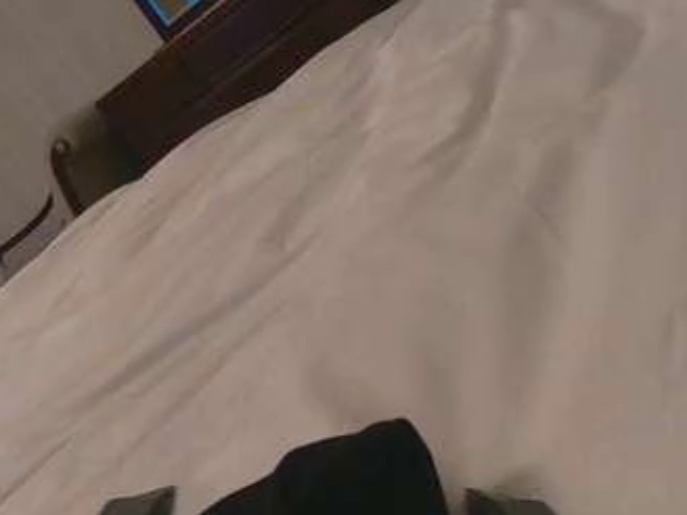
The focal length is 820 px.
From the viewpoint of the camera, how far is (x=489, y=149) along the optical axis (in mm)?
405

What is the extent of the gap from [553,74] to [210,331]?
23.5 centimetres

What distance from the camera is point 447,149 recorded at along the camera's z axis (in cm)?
45.2

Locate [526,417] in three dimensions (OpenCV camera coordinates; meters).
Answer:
(0.045, 0.040, 0.203)

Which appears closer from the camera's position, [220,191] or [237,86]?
[220,191]

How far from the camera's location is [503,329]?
0.241m

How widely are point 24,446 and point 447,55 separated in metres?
0.412

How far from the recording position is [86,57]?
11.751ft

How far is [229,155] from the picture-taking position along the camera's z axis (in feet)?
3.317

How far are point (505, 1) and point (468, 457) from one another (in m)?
0.537

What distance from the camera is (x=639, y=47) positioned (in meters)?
0.436

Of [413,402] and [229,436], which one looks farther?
[229,436]

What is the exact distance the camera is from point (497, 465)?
195mm

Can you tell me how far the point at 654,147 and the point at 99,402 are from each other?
333 mm

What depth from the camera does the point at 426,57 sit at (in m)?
0.679

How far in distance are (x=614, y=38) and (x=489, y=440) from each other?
0.328 m

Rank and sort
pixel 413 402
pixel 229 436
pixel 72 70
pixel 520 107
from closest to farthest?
1. pixel 413 402
2. pixel 229 436
3. pixel 520 107
4. pixel 72 70

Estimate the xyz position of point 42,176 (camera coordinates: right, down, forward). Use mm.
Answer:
(-1419, -380, 3817)

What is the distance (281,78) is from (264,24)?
0.196 meters

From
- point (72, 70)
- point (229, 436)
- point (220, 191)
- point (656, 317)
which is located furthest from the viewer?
point (72, 70)

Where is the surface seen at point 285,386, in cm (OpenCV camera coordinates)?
(-2.2, 4.9, 31.0)

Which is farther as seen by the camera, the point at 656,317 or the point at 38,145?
the point at 38,145

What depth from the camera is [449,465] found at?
206 mm
